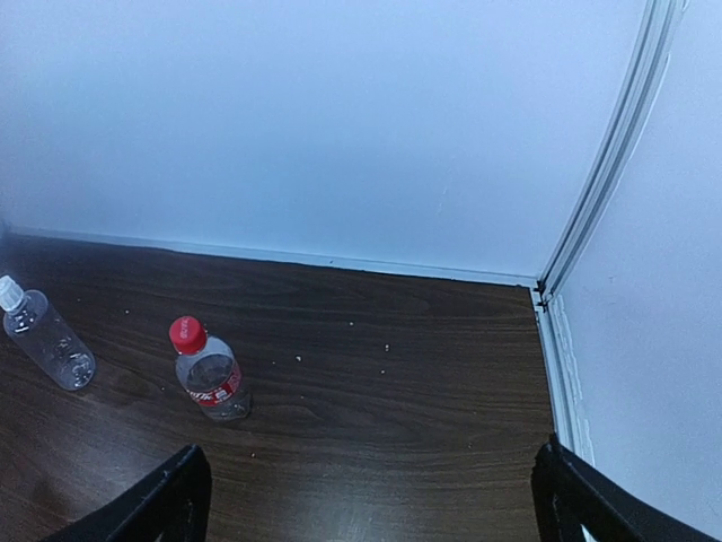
> Assuming x increases rightward, does the bottle at (207, 366) have a smaller x-coordinate than the image's centre pixel?
a: yes
b: no
a
> Say the red cap at (188, 338) is blown leftward. Does it drift toward the middle or the edge of the image?
a: the edge
b: the middle
a
